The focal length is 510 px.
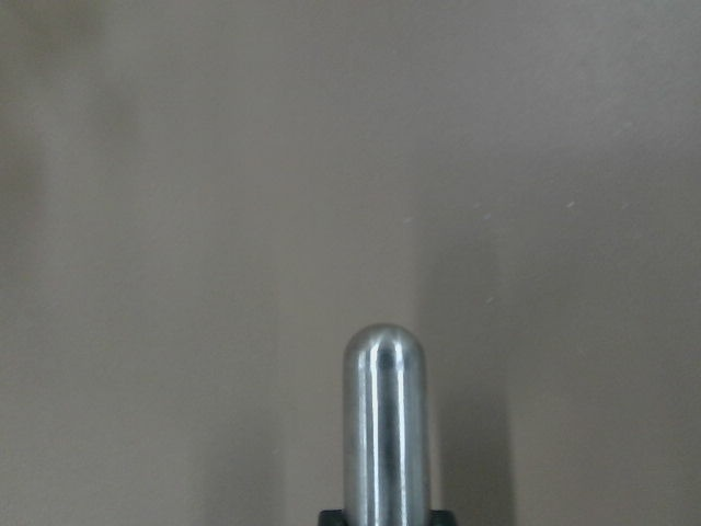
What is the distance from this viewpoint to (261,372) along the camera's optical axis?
208 mm

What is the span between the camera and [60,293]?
8.15 inches

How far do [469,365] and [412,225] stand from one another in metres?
0.064

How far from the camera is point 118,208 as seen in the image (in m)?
0.213

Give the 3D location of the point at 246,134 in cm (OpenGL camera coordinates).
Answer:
(-4.5, 5.7, -22.1)

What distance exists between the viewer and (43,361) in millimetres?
203

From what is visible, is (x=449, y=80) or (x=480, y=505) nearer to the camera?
(x=480, y=505)

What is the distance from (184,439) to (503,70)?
212 mm

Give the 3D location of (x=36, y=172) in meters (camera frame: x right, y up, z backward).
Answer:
(-0.131, 0.039, -0.212)

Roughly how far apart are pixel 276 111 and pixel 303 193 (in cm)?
3.9

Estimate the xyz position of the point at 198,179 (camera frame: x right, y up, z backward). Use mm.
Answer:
(-65, 37, -217)

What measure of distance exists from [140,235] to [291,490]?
121 mm

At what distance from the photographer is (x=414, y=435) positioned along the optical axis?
5.37 inches

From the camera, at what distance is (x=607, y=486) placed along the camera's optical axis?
21.3 cm

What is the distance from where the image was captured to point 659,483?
0.215m

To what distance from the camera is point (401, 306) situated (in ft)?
0.710

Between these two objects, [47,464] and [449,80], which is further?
[449,80]

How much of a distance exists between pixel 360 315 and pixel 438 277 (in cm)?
3.7

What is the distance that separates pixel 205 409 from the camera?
0.205m

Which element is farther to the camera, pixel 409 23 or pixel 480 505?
pixel 409 23

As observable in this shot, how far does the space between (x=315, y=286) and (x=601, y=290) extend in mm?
125
